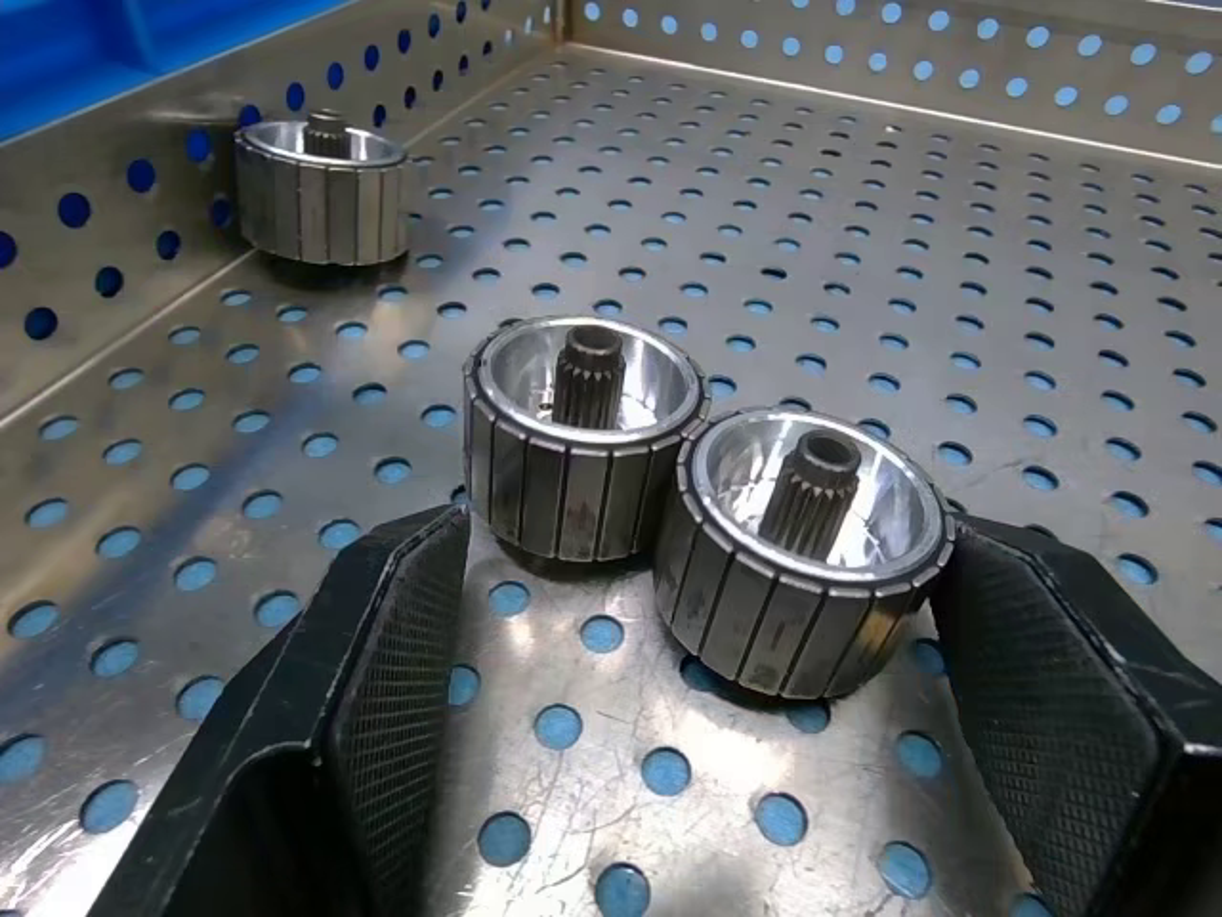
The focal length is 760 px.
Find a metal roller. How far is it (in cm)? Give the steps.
Pixel: (569, 491)
Endpoints: (586, 318), (586, 560)
Apparent span = 560 − 318 = 242 px
True span ≈ 3.5 cm
Depth = focal length × true span ÷ apparent span = 760 × 3.5 ÷ 242 = 11.0 cm
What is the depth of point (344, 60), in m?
0.184
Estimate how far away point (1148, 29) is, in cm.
23.2
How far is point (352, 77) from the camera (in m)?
0.188
